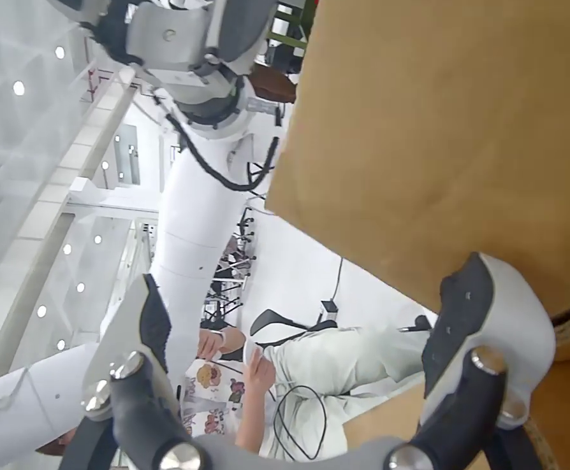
[request] For this image, is pixel column 121, row 187 less than 4000 millimeters away from the camera?
[reply] No.
[request] For this image, is pixel column 183, row 88 less than 200 millimeters away from the camera?
[reply] No.
[request] For this image, is pixel column 277, row 327 less than 3000 millimeters away from the camera?
[reply] Yes.
[request] For this image, is pixel column 152, row 328 less than 200 millimeters away from the camera?
[reply] Yes.
[request] For this image, is pixel column 523, row 458 less than 140 millimeters away from the camera?
[reply] Yes.
